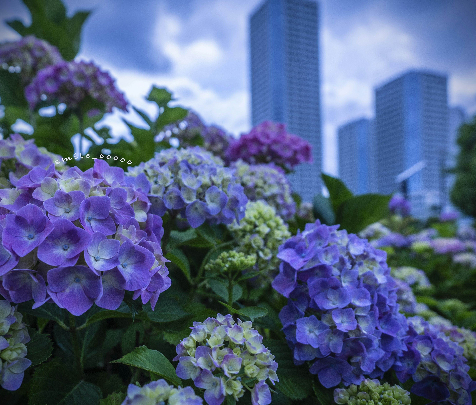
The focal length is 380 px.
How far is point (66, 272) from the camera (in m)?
0.313
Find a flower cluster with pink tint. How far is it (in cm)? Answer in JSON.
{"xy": [74, 86], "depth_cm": 69.0}
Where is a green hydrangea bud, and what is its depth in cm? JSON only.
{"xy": [261, 233], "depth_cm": 52.2}
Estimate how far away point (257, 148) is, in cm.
83.4
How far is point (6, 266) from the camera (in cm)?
30.4
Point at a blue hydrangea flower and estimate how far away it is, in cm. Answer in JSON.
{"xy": [193, 186], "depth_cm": 44.6}
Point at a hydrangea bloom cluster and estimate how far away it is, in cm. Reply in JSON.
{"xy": [339, 305], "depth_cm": 39.9}
